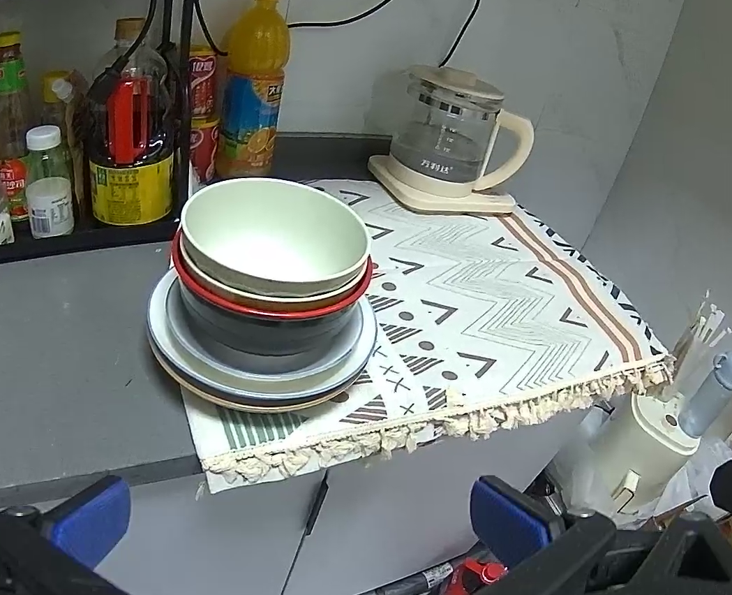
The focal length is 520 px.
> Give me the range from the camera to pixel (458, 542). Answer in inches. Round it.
Roughly 39 inches from the viewpoint.
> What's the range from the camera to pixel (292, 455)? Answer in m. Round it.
The camera is 0.42 meters from pixel (292, 455).
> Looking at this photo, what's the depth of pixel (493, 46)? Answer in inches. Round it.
Its depth is about 35 inches.
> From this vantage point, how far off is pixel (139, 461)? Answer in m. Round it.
Roughly 0.37 meters.
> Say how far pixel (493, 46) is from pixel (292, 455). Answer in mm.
Approximately 828 millimeters.
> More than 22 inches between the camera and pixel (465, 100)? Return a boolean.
True
